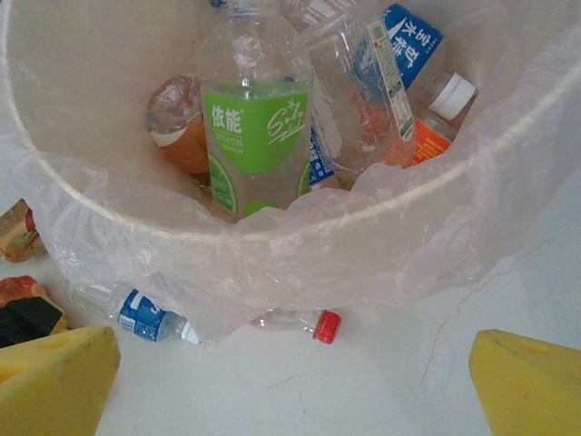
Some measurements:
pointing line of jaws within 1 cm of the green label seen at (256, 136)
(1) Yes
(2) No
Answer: (2)
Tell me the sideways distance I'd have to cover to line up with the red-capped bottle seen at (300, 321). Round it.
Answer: right by 1 cm
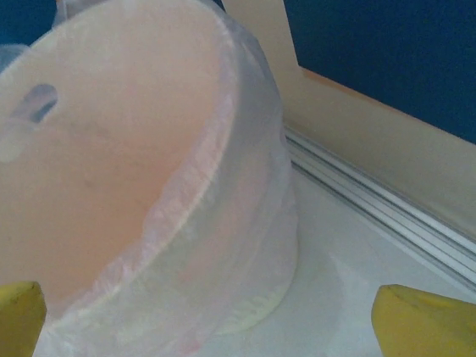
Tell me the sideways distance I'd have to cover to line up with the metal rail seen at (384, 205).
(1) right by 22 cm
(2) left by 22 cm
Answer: (1)
